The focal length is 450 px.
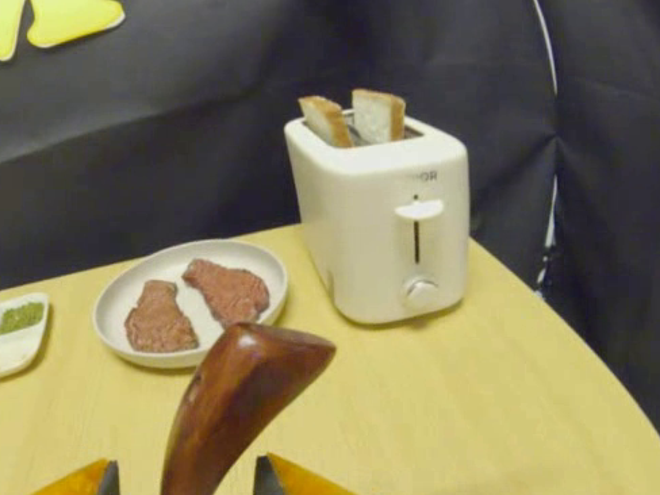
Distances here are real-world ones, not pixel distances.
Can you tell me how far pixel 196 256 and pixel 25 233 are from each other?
0.323m

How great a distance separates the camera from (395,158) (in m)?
0.308

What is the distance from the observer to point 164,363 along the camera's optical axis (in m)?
0.331

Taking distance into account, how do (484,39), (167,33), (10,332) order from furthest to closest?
(484,39)
(167,33)
(10,332)

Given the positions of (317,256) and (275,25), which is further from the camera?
(275,25)

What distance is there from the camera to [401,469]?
241mm

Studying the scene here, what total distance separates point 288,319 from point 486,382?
0.622ft

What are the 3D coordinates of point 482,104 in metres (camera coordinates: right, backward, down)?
(0.294, -0.714, -0.287)

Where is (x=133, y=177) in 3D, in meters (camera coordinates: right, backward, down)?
(-0.281, -0.587, -0.123)

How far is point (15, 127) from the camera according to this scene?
1.645 feet

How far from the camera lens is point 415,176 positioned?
0.307 meters

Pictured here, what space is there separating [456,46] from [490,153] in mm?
220

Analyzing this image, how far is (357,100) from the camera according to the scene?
433 mm

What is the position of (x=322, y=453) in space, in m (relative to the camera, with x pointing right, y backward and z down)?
(0.004, -0.257, 0.150)

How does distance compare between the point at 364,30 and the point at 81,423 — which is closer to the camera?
the point at 81,423

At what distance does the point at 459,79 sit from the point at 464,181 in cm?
47.2

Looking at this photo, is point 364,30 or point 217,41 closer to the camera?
point 217,41

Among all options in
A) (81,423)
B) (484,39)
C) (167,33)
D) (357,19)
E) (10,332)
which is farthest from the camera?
(484,39)

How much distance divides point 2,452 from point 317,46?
69.8cm

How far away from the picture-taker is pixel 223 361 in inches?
3.84

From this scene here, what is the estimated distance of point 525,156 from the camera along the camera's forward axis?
774mm

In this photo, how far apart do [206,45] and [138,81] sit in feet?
0.384

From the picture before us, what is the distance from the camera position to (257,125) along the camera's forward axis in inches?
24.47
